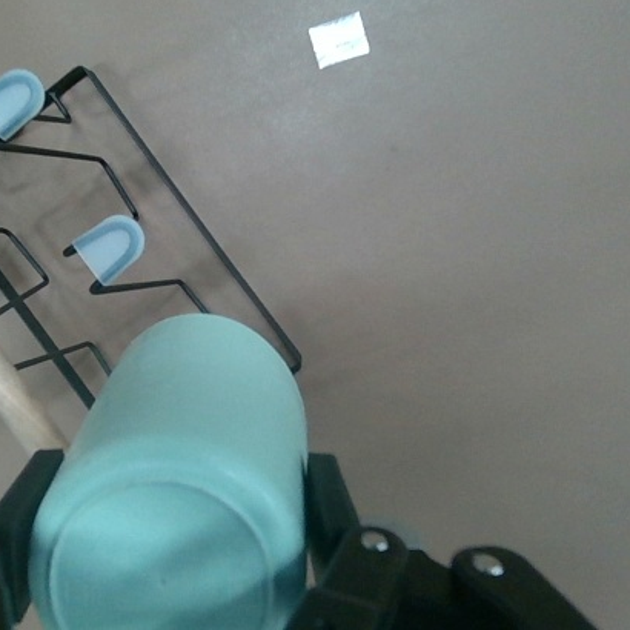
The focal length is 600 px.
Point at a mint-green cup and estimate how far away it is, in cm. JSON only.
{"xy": [168, 529], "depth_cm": 12.1}
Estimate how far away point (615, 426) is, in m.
0.347
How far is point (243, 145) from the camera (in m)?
0.358
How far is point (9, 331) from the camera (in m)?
0.394
